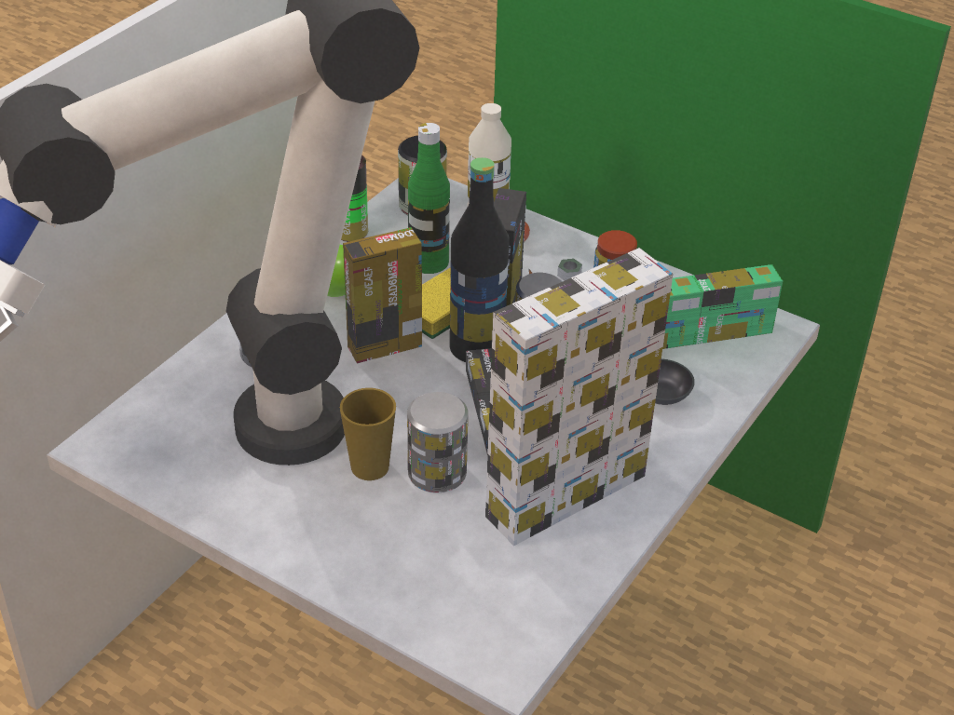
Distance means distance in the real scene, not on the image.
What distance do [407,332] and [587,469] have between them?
1.224 ft

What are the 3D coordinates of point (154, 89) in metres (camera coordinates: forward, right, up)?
(1.574, -0.345, 0.286)

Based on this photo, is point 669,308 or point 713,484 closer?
point 669,308

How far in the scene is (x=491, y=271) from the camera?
191.5 cm

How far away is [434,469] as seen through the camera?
5.902ft

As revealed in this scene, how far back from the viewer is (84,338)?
2.110 metres

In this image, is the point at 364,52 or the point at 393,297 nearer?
the point at 364,52

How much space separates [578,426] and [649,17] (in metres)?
0.851

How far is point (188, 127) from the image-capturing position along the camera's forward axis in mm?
1588

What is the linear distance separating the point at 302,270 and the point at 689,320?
59.1 cm

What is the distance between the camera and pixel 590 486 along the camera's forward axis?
1795mm

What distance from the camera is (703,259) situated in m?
2.488

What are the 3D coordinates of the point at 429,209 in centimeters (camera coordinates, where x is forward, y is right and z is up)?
(209.0, -6.7, 21.1)

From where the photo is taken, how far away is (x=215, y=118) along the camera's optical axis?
1587 mm

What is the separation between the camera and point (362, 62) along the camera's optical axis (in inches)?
60.71

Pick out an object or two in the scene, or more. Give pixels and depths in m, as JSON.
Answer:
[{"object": "bottle", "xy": [477, 265], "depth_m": 1.905}]

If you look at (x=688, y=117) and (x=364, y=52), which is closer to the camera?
(x=364, y=52)

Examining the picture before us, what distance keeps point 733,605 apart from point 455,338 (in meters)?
0.863
